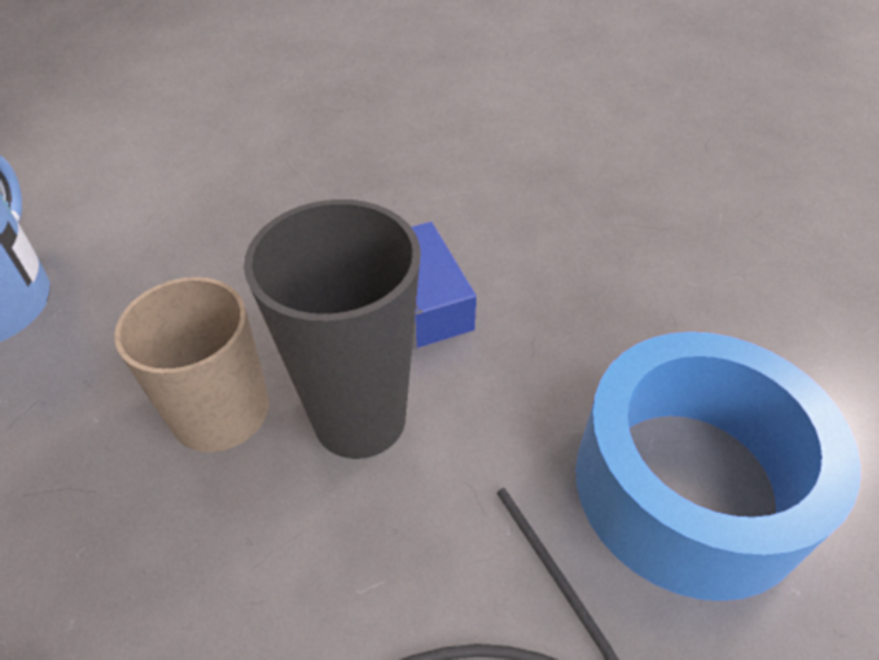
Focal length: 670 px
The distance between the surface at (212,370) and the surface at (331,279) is 6.3 centimetres.
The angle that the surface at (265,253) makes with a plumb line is 5°.
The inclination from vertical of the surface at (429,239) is 90°.
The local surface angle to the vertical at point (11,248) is 1°.
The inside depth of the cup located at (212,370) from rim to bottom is 6.0 centimetres.
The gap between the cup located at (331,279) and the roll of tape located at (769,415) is 8.0 centimetres.
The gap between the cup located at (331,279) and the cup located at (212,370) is 1.5 centimetres.
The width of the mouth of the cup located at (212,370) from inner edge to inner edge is 5.0 centimetres.
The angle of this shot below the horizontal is 49°.
